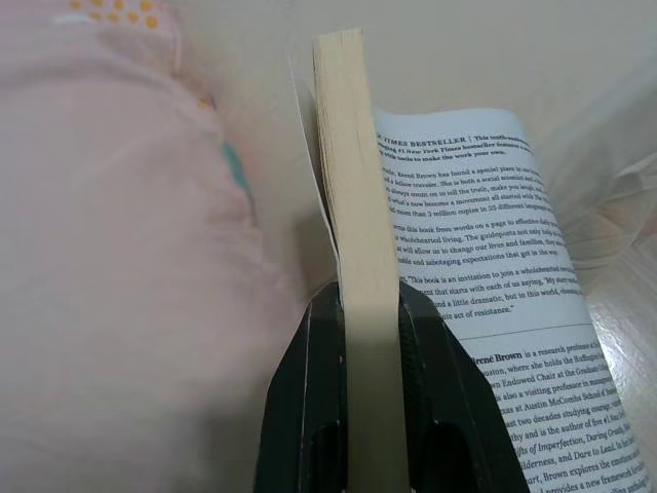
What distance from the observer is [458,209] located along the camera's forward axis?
13.7cm

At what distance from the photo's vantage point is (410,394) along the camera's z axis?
7.6 cm

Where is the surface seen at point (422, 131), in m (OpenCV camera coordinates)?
(0.034, -0.039, 0.150)

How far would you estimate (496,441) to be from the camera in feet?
0.208

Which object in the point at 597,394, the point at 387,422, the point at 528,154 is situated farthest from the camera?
the point at 528,154

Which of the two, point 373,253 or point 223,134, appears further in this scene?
point 223,134

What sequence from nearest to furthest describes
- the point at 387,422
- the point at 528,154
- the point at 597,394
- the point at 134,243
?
the point at 387,422, the point at 597,394, the point at 528,154, the point at 134,243

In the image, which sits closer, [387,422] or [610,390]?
[387,422]

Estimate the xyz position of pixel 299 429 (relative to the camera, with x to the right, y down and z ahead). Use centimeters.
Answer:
(-0.4, 2.9, 6.4)

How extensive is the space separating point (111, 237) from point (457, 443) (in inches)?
8.22

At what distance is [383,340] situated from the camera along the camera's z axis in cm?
8.4

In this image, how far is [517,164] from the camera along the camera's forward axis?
151 millimetres

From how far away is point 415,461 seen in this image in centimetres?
7.2

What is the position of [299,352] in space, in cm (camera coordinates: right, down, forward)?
(-0.5, 2.1, 7.6)

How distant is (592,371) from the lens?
11.7 centimetres

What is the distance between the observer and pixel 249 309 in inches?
8.34

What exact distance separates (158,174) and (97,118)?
0.049m

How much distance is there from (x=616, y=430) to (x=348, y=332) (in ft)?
0.287

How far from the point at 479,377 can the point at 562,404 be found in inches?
2.25

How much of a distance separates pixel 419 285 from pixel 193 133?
0.167 m

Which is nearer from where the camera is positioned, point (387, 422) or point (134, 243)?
point (387, 422)

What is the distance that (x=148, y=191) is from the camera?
225mm
